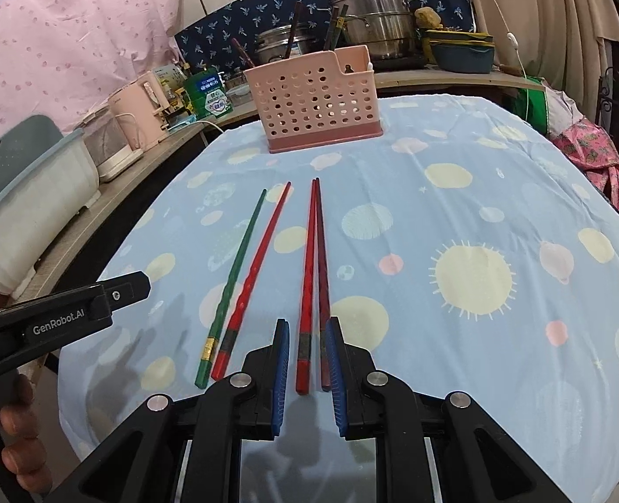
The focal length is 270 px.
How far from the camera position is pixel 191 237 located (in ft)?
0.972

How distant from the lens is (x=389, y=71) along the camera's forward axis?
2.444ft

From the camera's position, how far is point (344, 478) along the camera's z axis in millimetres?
100

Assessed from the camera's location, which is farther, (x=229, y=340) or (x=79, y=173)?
(x=79, y=173)

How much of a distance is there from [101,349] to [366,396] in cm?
27.2

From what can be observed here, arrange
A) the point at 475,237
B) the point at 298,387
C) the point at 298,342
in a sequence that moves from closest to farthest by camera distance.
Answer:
the point at 298,387, the point at 298,342, the point at 475,237

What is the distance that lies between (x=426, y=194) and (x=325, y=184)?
0.111 m

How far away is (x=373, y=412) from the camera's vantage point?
0.204 ft

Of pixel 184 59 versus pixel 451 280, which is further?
pixel 184 59

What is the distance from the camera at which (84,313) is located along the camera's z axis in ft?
0.264

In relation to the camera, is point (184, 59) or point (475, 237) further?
point (184, 59)

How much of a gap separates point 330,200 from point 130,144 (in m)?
0.775

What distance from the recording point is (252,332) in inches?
7.17

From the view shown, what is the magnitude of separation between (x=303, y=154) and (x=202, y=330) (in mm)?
277

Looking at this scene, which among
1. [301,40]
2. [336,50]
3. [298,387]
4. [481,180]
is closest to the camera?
[298,387]

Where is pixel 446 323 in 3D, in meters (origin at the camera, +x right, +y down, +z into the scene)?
(0.085, 0.044, 0.149)

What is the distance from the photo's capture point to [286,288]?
8.02 inches

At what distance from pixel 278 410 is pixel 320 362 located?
0.091 metres

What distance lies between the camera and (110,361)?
18.9cm

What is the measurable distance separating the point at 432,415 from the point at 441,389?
7.8 cm

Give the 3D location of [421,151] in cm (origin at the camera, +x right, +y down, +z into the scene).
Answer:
(13.9, -12.5, 30.2)

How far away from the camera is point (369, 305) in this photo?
0.572ft

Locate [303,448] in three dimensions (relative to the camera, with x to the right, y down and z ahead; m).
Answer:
(-0.003, 0.105, 0.118)
